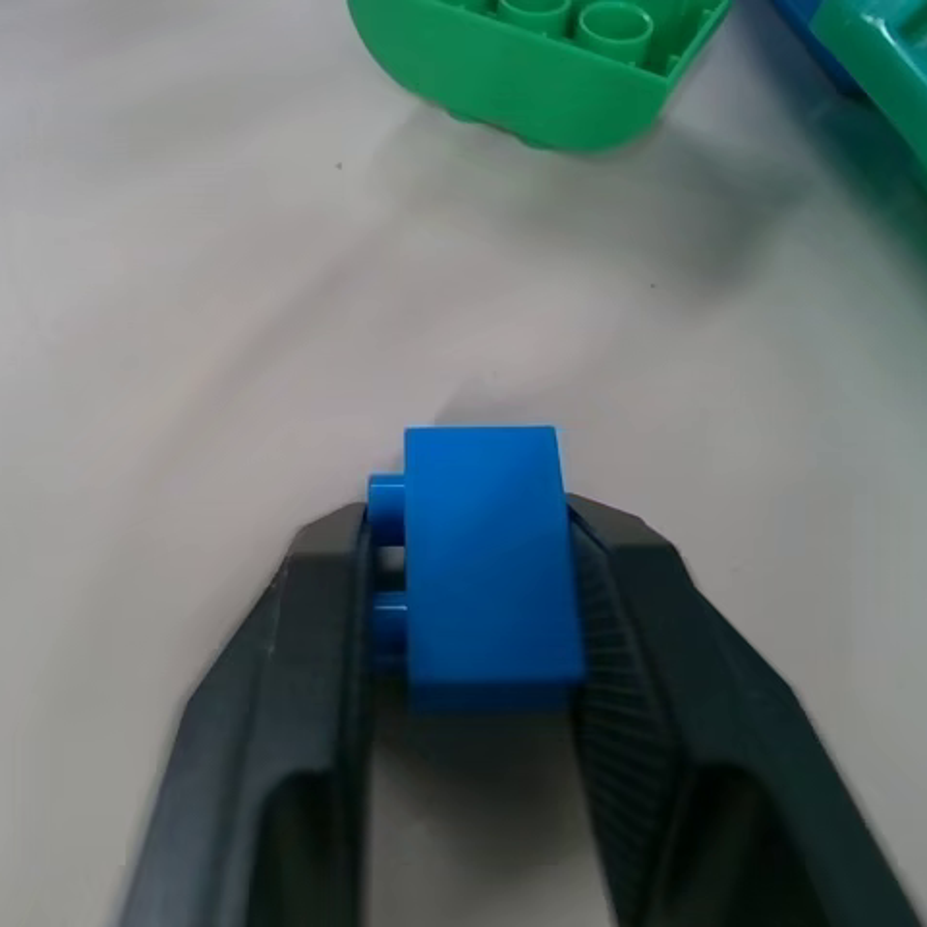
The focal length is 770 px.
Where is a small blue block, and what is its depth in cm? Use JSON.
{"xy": [479, 568], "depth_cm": 8.2}
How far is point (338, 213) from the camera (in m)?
0.134
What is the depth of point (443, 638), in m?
0.079
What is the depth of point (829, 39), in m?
0.127
